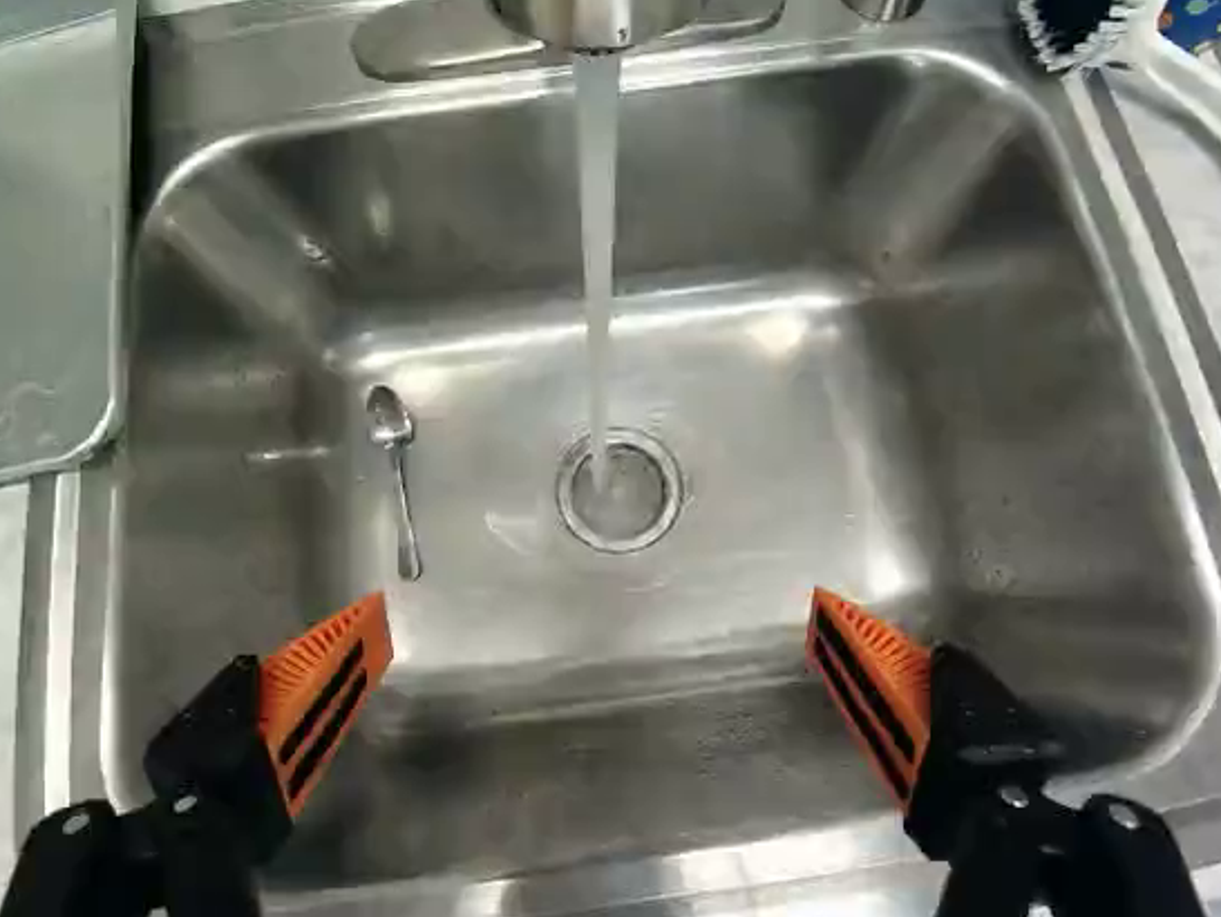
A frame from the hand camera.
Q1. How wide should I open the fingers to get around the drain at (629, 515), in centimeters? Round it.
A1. 11 centimeters.

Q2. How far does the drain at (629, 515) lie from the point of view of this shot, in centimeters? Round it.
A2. 48 centimeters.

